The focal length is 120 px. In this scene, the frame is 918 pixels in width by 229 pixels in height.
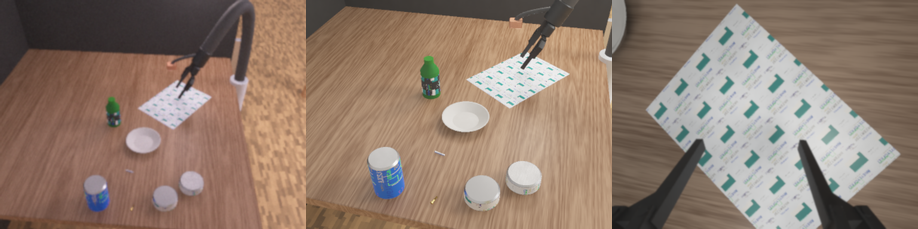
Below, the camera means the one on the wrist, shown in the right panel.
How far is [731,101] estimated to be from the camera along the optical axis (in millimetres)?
179

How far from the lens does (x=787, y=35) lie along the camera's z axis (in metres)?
0.169

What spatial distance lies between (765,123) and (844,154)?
11.2 centimetres

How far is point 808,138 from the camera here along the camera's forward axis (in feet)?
0.551

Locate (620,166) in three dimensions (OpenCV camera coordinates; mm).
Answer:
(-233, 83, 200)

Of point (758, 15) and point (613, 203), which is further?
point (613, 203)

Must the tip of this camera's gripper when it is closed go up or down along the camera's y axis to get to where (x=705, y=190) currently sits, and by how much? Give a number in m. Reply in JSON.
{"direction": "down", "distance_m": 0.086}

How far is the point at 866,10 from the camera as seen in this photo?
0.159 m

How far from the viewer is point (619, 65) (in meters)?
0.198

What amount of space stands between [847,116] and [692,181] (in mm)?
240

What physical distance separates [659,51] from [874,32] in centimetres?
30.2

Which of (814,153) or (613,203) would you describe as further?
(613,203)

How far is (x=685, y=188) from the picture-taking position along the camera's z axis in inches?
7.41

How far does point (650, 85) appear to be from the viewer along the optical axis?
19.2 cm

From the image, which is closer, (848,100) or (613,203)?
(848,100)

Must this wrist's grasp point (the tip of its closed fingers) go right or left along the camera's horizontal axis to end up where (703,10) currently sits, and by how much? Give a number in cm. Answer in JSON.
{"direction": "left", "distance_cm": 7.7}

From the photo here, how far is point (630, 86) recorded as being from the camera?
0.196 metres

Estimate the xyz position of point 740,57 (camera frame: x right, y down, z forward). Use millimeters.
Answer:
(-35, -80, 176)

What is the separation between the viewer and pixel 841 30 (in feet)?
0.532

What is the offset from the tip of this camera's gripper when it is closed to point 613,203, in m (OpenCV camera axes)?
(-0.234, 0.117, 0.084)

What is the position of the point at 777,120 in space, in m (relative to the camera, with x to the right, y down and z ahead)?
(0.017, 0.008, 0.172)

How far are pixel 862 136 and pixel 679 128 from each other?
257mm

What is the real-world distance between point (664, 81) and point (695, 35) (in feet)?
0.276

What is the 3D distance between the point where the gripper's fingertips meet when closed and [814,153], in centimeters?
9.6

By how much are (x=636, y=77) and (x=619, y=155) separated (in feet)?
0.424
